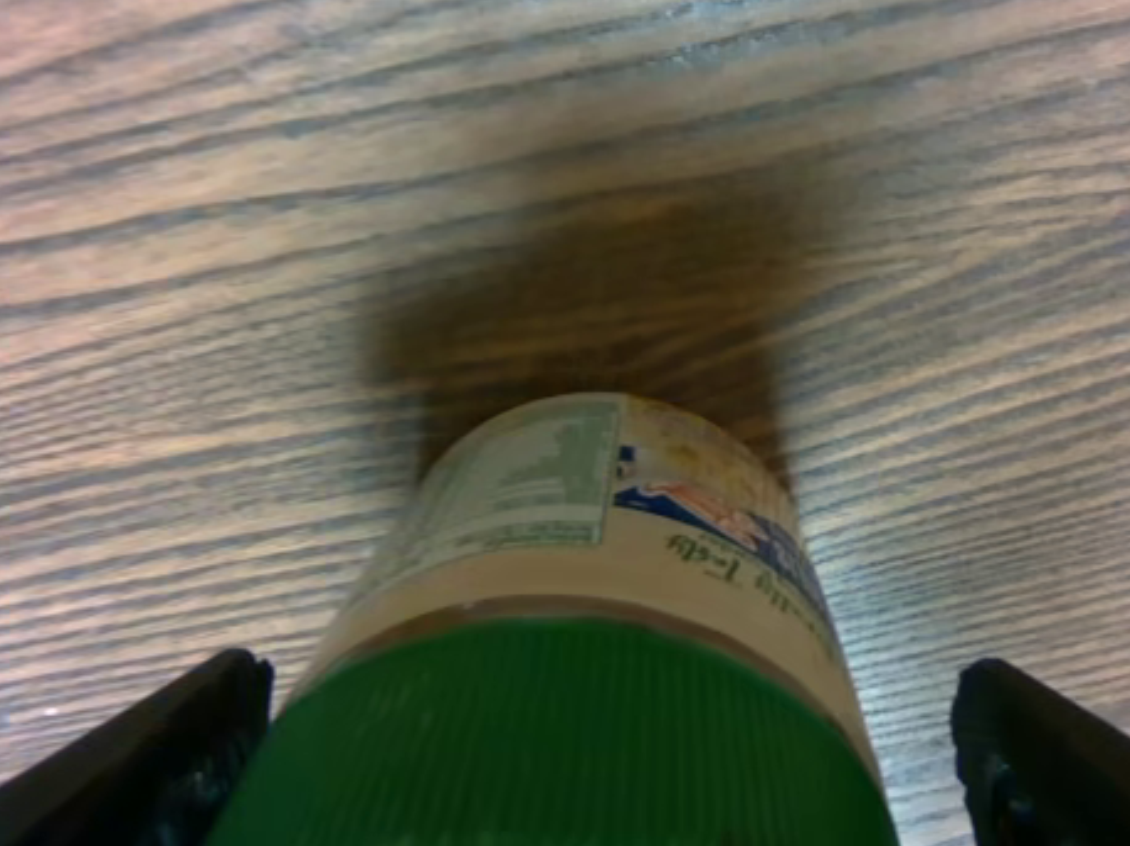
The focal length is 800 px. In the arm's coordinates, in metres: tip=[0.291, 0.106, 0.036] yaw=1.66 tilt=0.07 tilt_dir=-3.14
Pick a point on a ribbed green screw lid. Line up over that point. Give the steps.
Ribbed green screw lid: at (556, 736)
Where the gripper would land: (633, 523)
Offset right in the image ≈ -0.006 m
Offset up in the image ≈ 0.020 m, ignoring height (the point only appears below the landing spot because of the viewpoint)
Image right, in the arm's axes = (cos(yaw), sin(yaw)) = (cos(1.66), sin(1.66)) = (-0.089, 0.996)
Image up, in the arm's axes = (-sin(yaw), cos(yaw)) = (-0.996, -0.089)
Move = offset right × image right + offset up × image up = -0.006 × (-0.089, 0.996) + 0.020 × (-0.996, -0.089) = (-0.019, -0.008) m
New position = tip + move = (0.291, 0.106) + (-0.019, -0.008) = (0.272, 0.098) m
Length of the move = √((-0.019)² + (-0.008)²) = 0.021 m
Lined up before the move (within 0.02 m)? 0.021 ≥ 0.02, so no
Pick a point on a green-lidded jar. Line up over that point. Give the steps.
Green-lidded jar: at (578, 691)
Where the gripper would land: (633, 523)
Offset right in the image ≈ -0.004 m
Offset up in the image ≈ 0.020 m, ignoring height (the point only appears below the landing spot because of the viewpoint)
Image right, in the arm's axes = (cos(yaw), sin(yaw)) = (cos(1.66), sin(1.66)) = (-0.089, 0.996)
Image up, in the arm's axes = (-sin(yaw), cos(yaw)) = (-0.996, -0.089)
Move = offset right × image right + offset up × image up = -0.004 × (-0.089, 0.996) + 0.020 × (-0.996, -0.089) = (-0.020, -0.006) m
New position = tip + move = (0.291, 0.106) + (-0.020, -0.006) = (0.271, 0.100) m
Length of the move = √((-0.020)² + (-0.006)²) = 0.021 m
Lined up before the move (within 0.02 m)? 0.021 ≥ 0.02, so no
